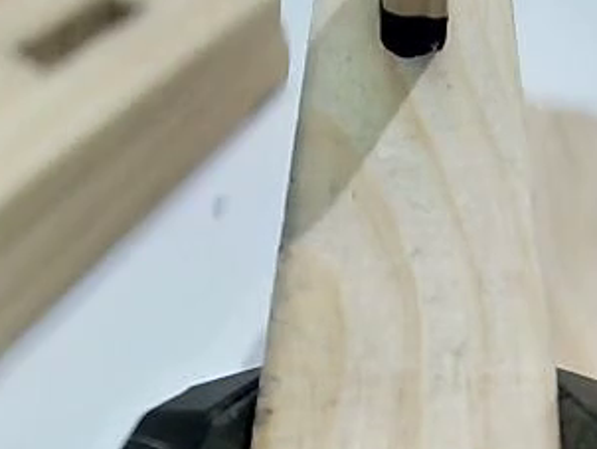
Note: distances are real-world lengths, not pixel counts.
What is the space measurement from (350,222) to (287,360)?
0.076 ft

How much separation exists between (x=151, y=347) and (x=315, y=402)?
5.7 cm

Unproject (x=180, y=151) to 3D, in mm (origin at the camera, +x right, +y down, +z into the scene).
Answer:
(-28, -17, 161)

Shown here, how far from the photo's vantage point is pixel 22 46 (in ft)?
0.509

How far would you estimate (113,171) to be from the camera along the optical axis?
0.143 metres

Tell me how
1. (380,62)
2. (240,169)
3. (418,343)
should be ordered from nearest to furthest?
(418,343), (380,62), (240,169)

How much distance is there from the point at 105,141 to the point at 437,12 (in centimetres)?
7.3

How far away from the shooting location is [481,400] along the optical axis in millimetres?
73

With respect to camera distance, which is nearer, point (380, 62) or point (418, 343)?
point (418, 343)

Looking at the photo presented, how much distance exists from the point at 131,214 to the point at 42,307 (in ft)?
0.095

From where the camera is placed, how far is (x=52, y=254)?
0.435ft

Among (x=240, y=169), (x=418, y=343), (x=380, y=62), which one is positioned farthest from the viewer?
(x=240, y=169)

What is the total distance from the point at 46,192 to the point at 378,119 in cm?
6.7

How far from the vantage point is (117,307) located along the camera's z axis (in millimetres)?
133

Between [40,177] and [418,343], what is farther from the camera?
[40,177]

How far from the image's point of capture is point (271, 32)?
185mm

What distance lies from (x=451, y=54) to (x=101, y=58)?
0.082 metres

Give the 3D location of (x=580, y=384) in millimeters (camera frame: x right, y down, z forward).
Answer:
(39, 21, 76)

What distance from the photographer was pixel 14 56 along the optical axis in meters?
0.151

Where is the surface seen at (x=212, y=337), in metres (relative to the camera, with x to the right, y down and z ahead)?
(-0.017, 0.023, 0.125)

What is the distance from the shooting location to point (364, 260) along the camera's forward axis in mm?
87

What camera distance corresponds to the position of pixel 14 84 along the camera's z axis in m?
0.144
